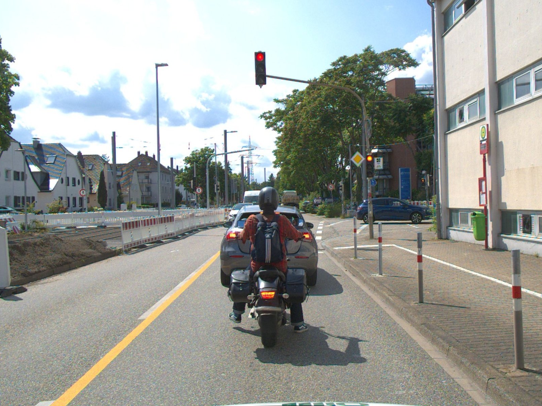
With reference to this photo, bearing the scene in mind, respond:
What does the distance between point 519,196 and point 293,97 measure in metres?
59.9

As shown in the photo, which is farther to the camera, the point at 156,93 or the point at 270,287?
the point at 156,93

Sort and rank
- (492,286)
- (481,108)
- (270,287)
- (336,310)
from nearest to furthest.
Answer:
1. (270,287)
2. (336,310)
3. (492,286)
4. (481,108)

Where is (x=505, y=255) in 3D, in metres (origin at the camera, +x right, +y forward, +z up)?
(5.57, 12.77, -1.18)

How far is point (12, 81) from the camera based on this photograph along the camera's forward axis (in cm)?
2708

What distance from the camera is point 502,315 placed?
6564 millimetres

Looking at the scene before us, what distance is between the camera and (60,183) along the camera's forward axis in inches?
3014

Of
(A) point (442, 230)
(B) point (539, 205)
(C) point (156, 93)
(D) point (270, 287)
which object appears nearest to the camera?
(D) point (270, 287)

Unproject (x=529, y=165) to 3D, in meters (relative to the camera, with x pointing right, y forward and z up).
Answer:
(6.06, 12.54, 0.84)

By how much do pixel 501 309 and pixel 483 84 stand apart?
32.4 feet

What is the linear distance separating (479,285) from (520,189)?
536 cm

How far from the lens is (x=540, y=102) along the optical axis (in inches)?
469

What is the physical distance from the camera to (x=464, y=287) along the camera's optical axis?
8.68 m

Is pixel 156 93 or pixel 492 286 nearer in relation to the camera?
pixel 492 286

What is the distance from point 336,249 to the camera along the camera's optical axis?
16.7 m

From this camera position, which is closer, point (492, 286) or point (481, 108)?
point (492, 286)

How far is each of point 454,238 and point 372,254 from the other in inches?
194

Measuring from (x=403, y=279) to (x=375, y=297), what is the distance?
1.26 meters

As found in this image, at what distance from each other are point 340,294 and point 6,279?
609 centimetres

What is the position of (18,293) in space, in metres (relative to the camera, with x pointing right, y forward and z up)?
(-4.63, 10.29, -1.59)

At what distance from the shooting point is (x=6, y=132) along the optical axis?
96.7ft

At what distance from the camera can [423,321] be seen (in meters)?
6.75

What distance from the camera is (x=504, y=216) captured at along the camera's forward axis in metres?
14.2
